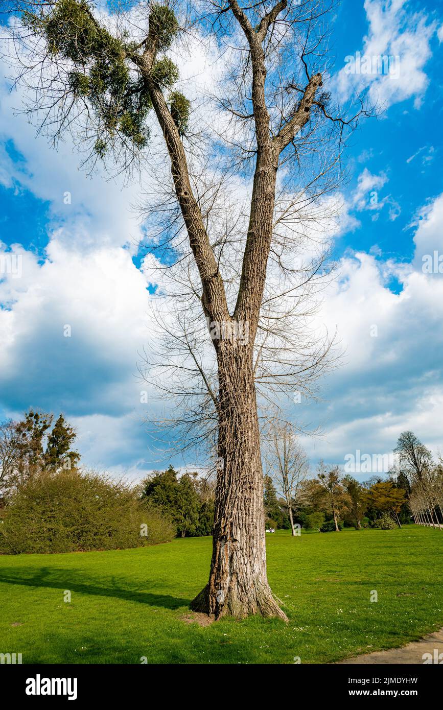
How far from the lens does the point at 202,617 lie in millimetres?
5812

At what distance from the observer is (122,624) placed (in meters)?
5.96

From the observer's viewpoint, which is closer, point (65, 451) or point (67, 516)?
point (67, 516)

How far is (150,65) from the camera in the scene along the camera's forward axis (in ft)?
24.6

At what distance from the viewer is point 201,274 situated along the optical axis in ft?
23.0

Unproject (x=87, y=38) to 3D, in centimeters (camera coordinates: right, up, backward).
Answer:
(-245, 577, -688)

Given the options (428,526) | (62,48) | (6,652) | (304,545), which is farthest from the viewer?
(428,526)

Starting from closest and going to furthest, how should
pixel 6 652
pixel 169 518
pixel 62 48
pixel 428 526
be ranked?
pixel 6 652 → pixel 62 48 → pixel 169 518 → pixel 428 526

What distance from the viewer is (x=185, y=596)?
802cm

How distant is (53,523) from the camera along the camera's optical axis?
2212cm

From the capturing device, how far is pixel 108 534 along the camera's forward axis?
24234 millimetres

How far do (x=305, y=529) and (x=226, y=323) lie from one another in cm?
5184

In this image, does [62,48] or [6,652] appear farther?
[62,48]

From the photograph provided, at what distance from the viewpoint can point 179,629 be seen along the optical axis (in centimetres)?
533

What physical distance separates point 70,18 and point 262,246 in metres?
5.23

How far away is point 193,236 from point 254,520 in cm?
514

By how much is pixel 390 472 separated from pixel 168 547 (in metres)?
43.6

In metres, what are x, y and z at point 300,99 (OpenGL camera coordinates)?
(1.68, 5.42, -8.01)

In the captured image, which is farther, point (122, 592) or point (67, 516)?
point (67, 516)

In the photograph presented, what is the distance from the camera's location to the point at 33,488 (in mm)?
22297

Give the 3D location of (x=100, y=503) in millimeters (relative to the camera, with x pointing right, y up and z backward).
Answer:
(-7648, -9374, -23844)

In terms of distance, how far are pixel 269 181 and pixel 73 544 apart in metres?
23.2
